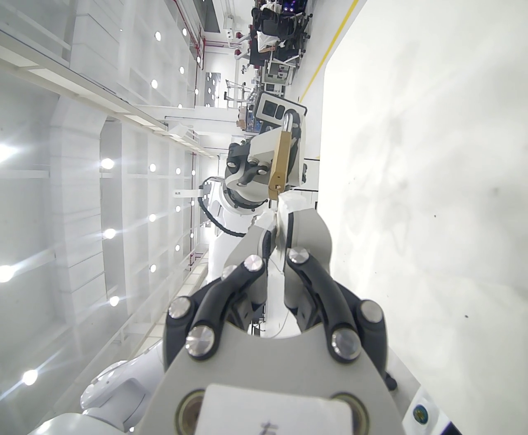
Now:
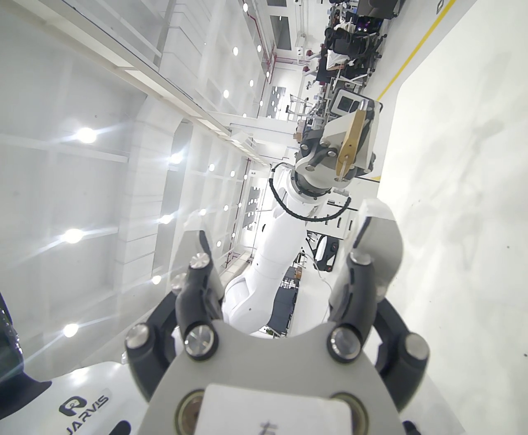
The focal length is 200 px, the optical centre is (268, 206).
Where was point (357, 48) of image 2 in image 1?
[286, 29]
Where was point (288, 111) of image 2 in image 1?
[226, 98]
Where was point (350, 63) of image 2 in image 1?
[281, 45]
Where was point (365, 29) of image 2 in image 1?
[291, 9]
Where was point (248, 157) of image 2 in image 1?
[192, 151]
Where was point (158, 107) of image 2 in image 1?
[75, 107]
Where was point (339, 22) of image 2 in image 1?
[265, 2]
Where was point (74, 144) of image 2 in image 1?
out of view
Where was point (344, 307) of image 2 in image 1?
on the gripper
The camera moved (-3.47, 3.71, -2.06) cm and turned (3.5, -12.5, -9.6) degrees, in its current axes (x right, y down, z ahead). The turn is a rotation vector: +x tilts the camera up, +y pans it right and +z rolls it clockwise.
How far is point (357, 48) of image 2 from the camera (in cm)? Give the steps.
Match in image 1: (286, 29)
Lens distortion: too large to triangulate
Depth ~ 442.0 cm
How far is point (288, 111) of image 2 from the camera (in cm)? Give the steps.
Match in image 1: (226, 98)
Lens distortion: small
Without the rotation = (226, 98) rotated by (-3.5, 12.5, 9.6) degrees = (287, 113)
Disparity in y = 113 - 111 = 2 px, too small to triangulate
Depth ~ 647.4 cm
